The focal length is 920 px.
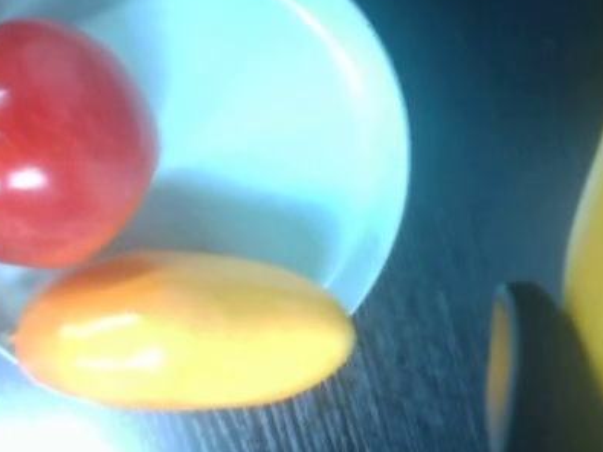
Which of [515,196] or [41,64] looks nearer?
[41,64]

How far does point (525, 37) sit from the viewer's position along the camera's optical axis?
1.309 ft

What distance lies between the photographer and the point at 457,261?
1.329ft

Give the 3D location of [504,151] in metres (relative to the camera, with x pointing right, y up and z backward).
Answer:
(0.090, 0.033, -0.404)

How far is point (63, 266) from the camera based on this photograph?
31.8 cm

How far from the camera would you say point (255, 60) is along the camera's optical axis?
363 mm

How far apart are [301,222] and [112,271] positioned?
86 mm

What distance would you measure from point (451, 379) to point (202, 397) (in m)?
0.137

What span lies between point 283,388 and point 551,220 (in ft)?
0.523

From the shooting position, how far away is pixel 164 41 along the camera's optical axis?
0.352 metres

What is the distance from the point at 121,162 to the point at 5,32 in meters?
0.052

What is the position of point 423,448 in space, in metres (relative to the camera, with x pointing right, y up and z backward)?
(0.054, -0.099, -0.415)

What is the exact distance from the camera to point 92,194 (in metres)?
0.296

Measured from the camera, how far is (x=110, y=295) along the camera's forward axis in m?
0.315

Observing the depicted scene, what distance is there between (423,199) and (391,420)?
98 mm

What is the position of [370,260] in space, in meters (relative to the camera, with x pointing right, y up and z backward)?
(0.028, -0.014, -0.383)

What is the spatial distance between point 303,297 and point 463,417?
5.02 inches

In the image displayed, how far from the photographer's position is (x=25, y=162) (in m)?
0.282

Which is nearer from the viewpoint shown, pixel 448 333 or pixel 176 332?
pixel 176 332

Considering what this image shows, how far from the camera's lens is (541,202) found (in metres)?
0.413
